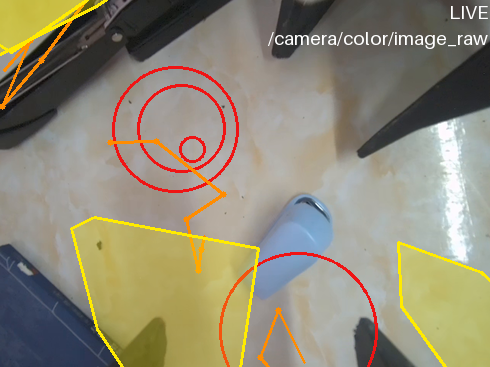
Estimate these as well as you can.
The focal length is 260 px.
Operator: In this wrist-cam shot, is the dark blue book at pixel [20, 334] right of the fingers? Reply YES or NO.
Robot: NO
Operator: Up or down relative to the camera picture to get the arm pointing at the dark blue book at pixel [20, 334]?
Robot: Down
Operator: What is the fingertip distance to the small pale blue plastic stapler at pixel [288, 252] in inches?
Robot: 1.6 inches
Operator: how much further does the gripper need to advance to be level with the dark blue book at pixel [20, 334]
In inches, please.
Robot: 2.9 inches
